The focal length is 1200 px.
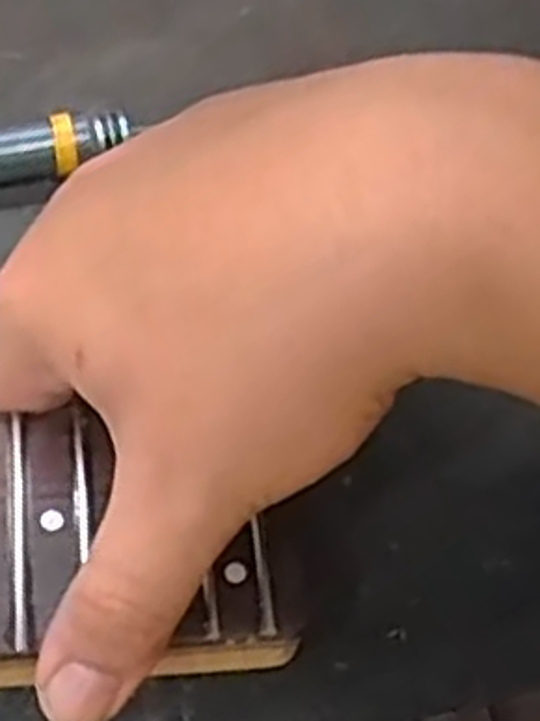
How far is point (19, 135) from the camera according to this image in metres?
0.36

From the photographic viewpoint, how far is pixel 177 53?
40.0 cm

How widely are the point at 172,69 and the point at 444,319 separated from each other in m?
0.21

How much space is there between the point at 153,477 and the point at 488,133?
0.10 metres

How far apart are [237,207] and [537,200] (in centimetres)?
5.7

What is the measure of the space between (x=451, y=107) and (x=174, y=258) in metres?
0.06

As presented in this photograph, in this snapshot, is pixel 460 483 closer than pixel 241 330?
No

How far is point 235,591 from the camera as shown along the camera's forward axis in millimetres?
279

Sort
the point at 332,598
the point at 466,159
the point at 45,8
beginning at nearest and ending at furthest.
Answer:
the point at 466,159
the point at 332,598
the point at 45,8

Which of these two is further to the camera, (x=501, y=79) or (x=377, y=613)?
(x=377, y=613)

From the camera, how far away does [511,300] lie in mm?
221

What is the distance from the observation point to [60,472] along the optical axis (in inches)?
11.38

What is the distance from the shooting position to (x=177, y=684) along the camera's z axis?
291mm

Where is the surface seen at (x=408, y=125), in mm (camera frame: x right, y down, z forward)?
(26, -44, 227)

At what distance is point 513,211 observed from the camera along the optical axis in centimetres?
21.9

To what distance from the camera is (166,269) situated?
0.24 m

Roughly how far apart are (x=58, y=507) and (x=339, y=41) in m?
0.20

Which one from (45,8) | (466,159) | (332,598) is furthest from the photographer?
(45,8)

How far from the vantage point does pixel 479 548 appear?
311mm

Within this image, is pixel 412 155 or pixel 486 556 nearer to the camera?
pixel 412 155

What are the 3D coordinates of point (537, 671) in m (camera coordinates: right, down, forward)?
(0.068, 0.079, 0.301)

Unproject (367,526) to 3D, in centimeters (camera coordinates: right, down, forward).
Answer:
(2.6, 4.4, 31.3)

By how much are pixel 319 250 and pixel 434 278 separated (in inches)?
0.86
